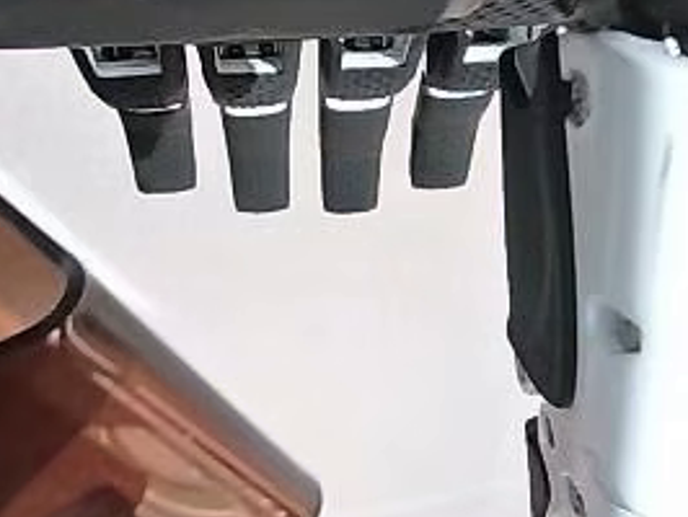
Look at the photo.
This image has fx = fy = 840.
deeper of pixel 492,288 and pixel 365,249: pixel 492,288
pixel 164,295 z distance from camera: 87.2 centimeters
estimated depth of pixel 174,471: 49.0 centimeters
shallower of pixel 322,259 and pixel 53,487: pixel 53,487
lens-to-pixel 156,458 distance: 47.5 centimeters
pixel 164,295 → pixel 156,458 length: 41.2 centimeters
